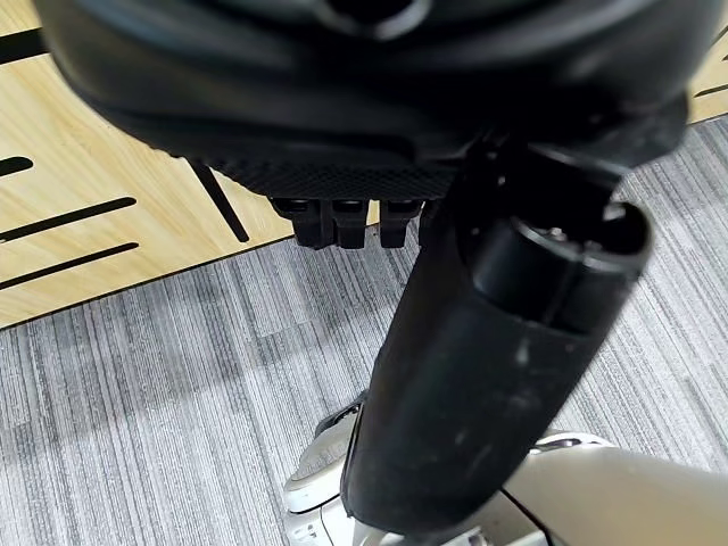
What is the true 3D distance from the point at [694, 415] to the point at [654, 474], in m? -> Around 0.84 m, point to point.
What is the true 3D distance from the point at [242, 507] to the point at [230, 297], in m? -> Around 0.38 m, point to point.
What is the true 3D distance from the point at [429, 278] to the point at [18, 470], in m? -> Around 0.90 m, point to point.
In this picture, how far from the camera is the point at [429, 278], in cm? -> Looks like 6 cm.
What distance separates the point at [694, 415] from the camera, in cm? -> Somewhere near 69 cm.
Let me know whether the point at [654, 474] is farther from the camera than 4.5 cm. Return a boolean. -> true
